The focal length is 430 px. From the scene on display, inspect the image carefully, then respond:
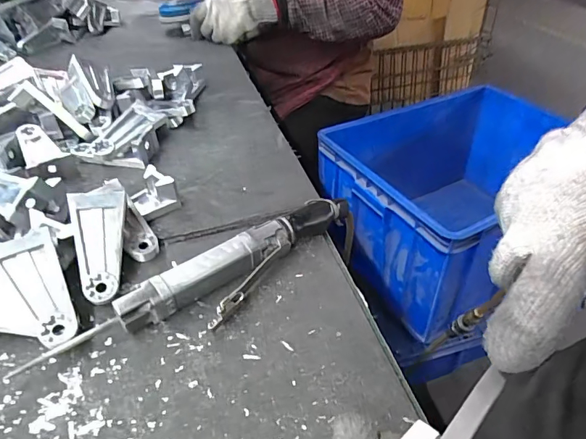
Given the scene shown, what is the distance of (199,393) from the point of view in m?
0.294

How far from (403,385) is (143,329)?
0.195m

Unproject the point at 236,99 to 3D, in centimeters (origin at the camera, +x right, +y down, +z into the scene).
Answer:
(-8.0, -17.3, 62.8)

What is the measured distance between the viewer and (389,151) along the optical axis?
1.077 meters

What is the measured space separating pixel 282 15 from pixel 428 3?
145.3 centimetres

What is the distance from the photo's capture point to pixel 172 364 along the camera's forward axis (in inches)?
12.25

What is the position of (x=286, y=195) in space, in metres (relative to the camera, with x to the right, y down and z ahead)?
(-0.006, -0.025, 0.440)

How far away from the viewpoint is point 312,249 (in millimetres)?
395

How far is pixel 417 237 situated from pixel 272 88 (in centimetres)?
50.6

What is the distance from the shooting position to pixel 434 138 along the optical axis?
109.6 cm

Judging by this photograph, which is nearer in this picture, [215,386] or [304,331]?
[215,386]

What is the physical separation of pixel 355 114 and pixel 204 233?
0.750 m

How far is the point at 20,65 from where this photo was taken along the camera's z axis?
645 mm

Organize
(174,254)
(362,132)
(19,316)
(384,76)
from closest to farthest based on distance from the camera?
(19,316) < (174,254) < (362,132) < (384,76)

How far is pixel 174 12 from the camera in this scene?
86.6cm

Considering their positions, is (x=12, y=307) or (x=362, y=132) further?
(x=362, y=132)

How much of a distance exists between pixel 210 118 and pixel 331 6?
0.370 meters

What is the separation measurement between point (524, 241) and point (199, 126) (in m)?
0.447

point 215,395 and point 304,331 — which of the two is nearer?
point 215,395

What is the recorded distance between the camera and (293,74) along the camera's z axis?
38.55 inches

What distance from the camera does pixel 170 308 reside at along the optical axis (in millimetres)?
334

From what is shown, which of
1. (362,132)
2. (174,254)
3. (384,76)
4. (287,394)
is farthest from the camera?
(384,76)

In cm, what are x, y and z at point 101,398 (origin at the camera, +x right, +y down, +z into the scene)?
(-12.6, 11.9, 29.5)
